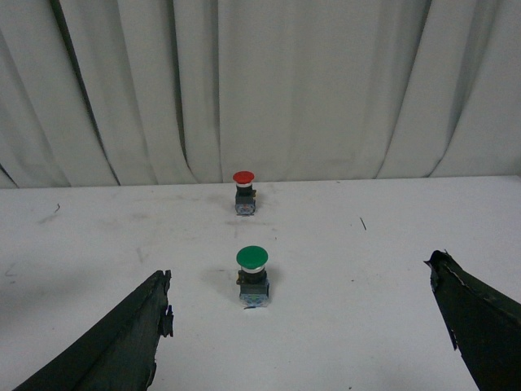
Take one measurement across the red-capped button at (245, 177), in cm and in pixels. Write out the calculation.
Real size ~ 3.5 cm
Edges: (233, 177), (253, 177)
Size in the image = 253 - 233 = 20 px
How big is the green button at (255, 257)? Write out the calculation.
Real size ~ 3.7 cm
Edges: (236, 257), (267, 257)
Size in the image = 267 - 236 = 31 px
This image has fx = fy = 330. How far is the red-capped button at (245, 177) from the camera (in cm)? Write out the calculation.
Distance from the camera = focal length * real size / size in the image = 330 * 3.5 / 20 = 57.8 cm
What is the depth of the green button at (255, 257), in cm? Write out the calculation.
Distance from the camera = focal length * real size / size in the image = 330 * 3.7 / 31 = 39.4 cm
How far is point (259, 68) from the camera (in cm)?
55.0
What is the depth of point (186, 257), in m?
0.501
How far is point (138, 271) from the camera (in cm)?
47.8
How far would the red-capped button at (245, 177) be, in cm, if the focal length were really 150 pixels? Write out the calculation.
Distance from the camera = focal length * real size / size in the image = 150 * 3.5 / 20 = 26.2 cm
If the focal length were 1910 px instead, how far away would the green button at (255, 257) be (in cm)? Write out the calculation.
Distance from the camera = focal length * real size / size in the image = 1910 * 3.7 / 31 = 228.0 cm
